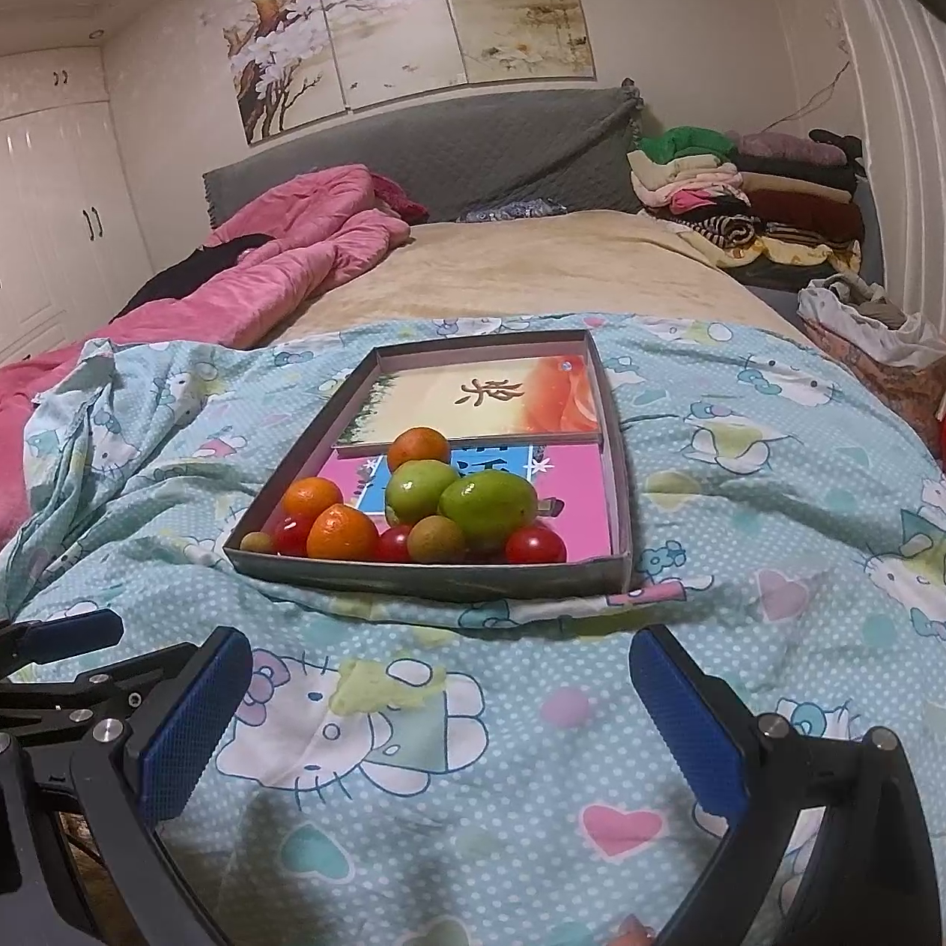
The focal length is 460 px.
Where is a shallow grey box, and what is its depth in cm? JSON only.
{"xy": [600, 575], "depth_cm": 19.6}
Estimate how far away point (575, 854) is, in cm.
12.7
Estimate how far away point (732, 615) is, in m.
0.179
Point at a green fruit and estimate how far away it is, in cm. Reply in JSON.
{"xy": [487, 504], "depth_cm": 22.7}
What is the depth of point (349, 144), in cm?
162.6
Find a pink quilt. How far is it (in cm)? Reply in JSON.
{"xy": [326, 220], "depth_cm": 135.6}
